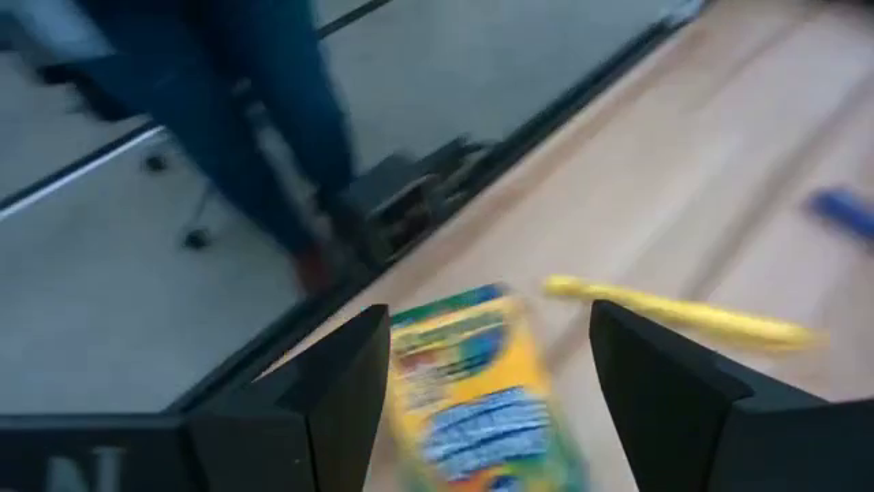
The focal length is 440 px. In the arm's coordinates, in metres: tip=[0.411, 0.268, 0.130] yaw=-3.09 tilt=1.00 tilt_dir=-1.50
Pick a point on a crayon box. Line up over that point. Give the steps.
Crayon box: at (470, 383)
Going straight down, the gripper lands at: (472, 430)
Gap right in the image ~ -0.001 m
Gap up in the image ~ 0.020 m
Image right, in the arm's axes = (cos(yaw), sin(yaw)) = (cos(-3.09), sin(-3.09)) = (-0.999, -0.052)
Image up, in the arm's axes = (-sin(yaw), cos(yaw)) = (0.052, -0.999)
Move = gap right * image right + gap up * image up = -0.001 * (-0.999, -0.052) + 0.020 * (0.052, -0.999) = (0.002, -0.020) m
Goal = tip + move = (0.411, 0.268) + (0.002, -0.020) = (0.413, 0.248) m
Length of the move = sqrt(0.002**2 + (-0.020)**2) = 0.02010 m
Lined up before the move (within 0.02 m)? 0.02010 >= 0.02, so no
